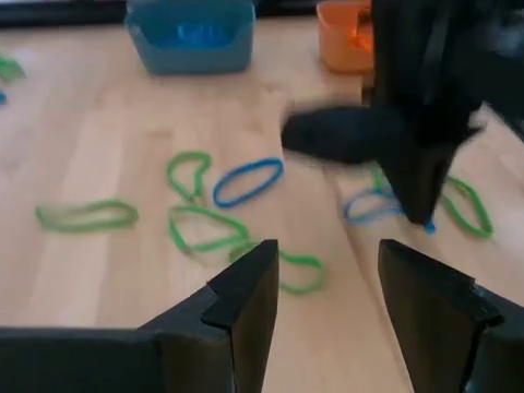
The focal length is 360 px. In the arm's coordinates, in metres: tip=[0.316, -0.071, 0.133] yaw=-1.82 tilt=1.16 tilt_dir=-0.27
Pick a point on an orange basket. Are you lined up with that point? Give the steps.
Orange basket: at (344, 34)
Spot straight below the gripper: below the picture
Gap right in the picture: about 0.048 m
Gap up in the picture: about 0.383 m
Picture right, in the arm's axes = (cos(yaw), sin(yaw)) = (cos(-1.82), sin(-1.82)) = (-0.247, -0.969)
Picture up, in the arm's axes = (-sin(yaw), cos(yaw)) = (0.969, -0.247)
Move = gap right * picture right + gap up * picture up = 0.048 * (-0.247, -0.969) + 0.383 * (0.969, -0.247) = (0.359, -0.141) m
Goal = tip + move = (0.316, -0.071) + (0.359, -0.141) = (0.675, -0.212) m
Distance to move = sqrt(0.359^2 + (-0.141)^2) = 0.386 m
Lined up (within 0.02 m)? 0.386 >= 0.02, so no
